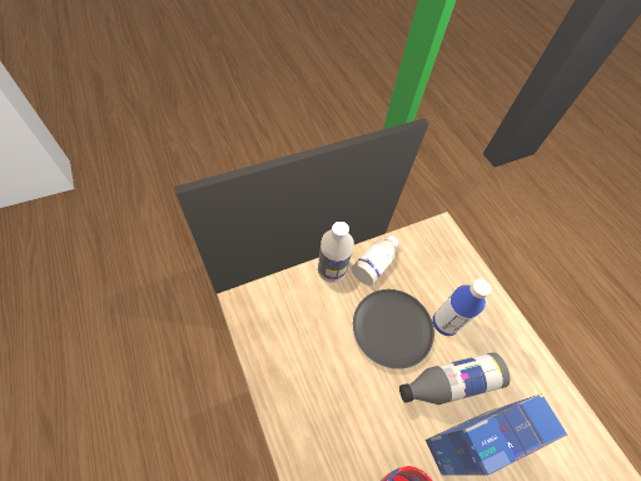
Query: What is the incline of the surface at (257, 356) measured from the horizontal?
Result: 0°
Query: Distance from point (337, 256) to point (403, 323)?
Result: 202 mm
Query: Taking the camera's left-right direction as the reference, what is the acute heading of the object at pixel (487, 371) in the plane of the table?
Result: 14°
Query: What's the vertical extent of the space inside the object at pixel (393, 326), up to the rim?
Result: 11 mm
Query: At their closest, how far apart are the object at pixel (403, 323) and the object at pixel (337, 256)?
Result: 63 mm
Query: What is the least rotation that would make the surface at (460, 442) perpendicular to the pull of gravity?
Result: 90°
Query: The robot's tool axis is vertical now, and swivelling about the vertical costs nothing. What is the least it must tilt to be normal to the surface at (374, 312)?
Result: 1°
